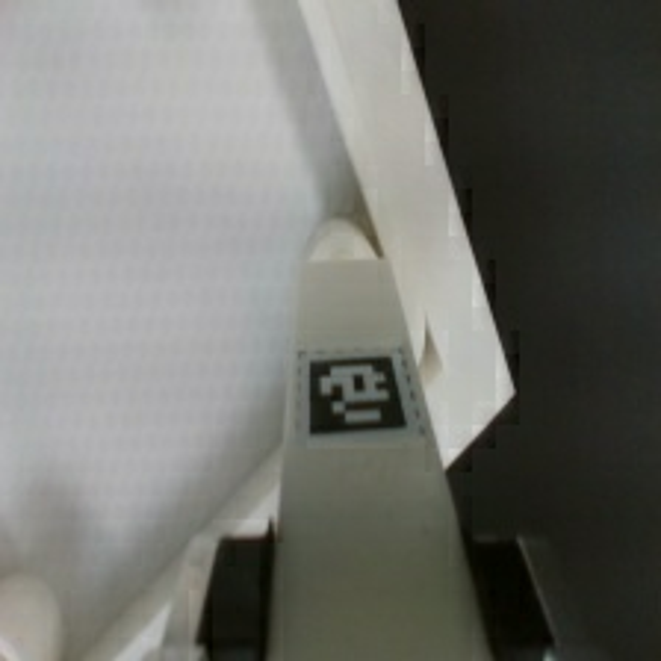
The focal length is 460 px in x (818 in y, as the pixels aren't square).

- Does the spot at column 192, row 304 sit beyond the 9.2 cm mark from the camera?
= yes
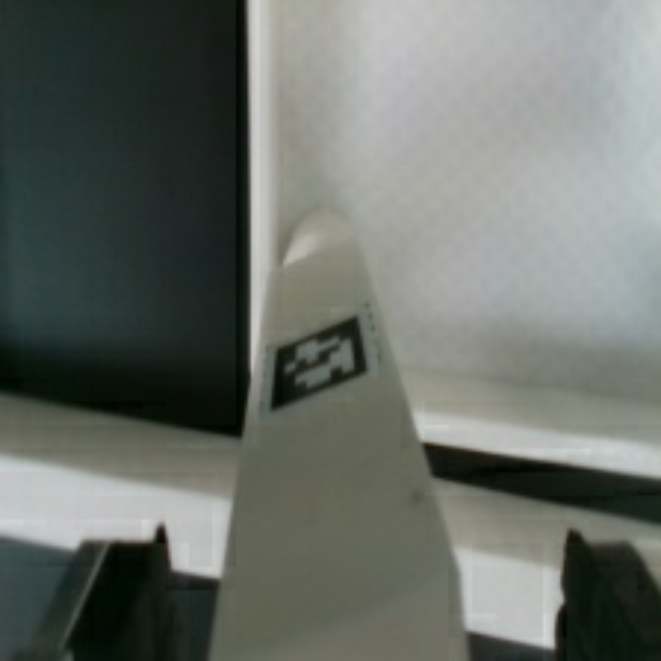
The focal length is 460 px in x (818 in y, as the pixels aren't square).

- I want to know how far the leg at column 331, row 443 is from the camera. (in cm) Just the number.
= 8.5
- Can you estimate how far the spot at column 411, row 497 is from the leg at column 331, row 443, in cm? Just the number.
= 1.9
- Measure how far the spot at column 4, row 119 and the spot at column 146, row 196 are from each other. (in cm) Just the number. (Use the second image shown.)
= 5.7
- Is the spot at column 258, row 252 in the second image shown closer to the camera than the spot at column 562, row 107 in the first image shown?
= yes
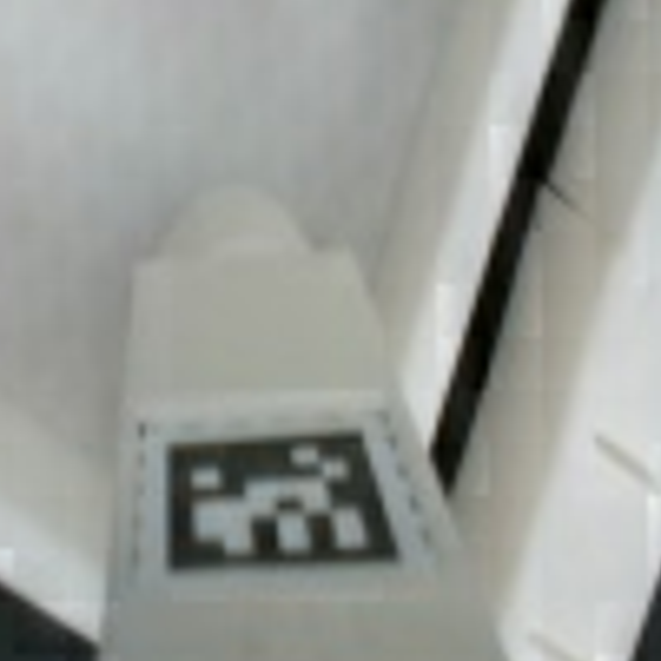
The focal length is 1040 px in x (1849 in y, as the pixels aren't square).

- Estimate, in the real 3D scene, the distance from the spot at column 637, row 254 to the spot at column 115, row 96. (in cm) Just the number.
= 8.2
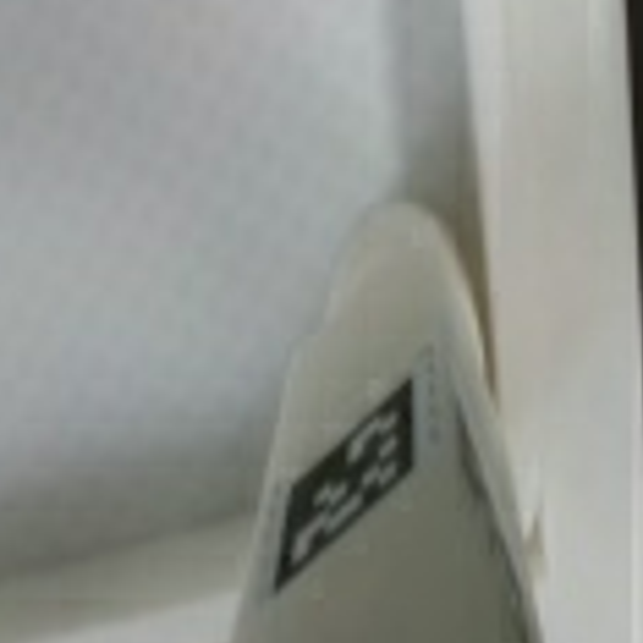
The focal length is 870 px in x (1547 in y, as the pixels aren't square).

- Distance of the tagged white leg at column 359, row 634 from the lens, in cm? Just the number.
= 8.7
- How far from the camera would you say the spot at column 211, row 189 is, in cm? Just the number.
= 19.7
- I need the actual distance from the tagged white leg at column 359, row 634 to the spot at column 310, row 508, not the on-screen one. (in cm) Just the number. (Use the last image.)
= 3.1
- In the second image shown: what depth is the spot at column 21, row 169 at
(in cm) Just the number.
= 18.7
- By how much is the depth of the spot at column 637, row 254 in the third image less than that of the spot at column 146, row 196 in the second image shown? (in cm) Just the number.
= 3.0
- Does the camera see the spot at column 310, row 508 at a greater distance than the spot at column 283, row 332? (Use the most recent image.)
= no
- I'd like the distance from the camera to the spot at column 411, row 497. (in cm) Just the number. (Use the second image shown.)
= 7.1
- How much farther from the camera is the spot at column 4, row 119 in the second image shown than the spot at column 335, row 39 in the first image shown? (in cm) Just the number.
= 3.1
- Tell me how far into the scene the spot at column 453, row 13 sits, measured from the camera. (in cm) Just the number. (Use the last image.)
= 18.7
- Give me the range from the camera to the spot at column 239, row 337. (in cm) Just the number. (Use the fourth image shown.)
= 20.1
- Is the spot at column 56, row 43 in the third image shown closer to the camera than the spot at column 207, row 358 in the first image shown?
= yes
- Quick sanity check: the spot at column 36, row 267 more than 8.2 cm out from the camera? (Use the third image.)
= yes
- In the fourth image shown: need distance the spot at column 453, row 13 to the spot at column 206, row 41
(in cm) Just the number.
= 5.3
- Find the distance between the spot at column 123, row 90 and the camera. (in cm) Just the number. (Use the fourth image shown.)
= 19.5
